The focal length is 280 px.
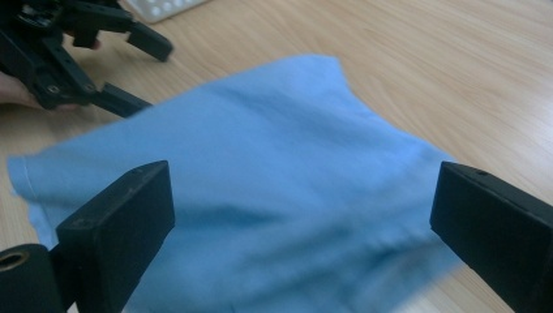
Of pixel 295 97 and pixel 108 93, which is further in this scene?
pixel 295 97

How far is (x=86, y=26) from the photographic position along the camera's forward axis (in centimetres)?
23.7

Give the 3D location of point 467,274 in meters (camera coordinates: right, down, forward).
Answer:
(0.118, 0.073, 0.173)

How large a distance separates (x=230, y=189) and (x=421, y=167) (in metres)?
0.146

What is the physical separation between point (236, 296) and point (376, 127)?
168 millimetres

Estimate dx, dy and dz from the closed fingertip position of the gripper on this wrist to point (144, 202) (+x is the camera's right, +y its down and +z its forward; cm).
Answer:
(-4.3, 0.5, -4.0)

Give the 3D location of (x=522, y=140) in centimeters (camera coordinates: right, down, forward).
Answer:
(20.0, -1.3, 22.8)

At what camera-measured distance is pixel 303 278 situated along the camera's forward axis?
6.75 inches

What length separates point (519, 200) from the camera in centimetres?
6.5

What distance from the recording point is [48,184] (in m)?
0.204

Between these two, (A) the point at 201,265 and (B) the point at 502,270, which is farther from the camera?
(A) the point at 201,265

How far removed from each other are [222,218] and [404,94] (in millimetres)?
195

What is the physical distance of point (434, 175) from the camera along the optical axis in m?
0.212

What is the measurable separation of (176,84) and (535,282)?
28.0cm

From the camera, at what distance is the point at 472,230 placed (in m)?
0.075

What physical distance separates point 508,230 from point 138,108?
0.797 feet

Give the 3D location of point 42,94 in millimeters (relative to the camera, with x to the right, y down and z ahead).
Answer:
(-162, -43, 195)

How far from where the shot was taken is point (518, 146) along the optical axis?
22.4cm

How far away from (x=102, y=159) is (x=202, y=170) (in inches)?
3.13

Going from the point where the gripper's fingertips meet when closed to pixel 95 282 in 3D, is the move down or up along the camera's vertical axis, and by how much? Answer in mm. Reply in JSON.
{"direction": "down", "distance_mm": 19}

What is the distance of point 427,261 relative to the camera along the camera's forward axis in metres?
0.177

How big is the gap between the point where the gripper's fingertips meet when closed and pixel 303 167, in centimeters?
10.6

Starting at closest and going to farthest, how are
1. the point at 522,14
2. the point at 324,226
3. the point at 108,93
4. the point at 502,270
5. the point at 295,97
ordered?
the point at 502,270
the point at 324,226
the point at 108,93
the point at 295,97
the point at 522,14

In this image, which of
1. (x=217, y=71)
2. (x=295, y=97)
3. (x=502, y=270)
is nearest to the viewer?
(x=502, y=270)

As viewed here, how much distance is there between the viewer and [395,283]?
0.171 m

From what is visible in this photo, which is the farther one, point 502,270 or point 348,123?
point 348,123

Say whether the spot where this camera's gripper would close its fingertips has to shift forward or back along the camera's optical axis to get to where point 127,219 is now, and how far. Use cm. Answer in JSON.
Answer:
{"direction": "back", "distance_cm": 4.7}
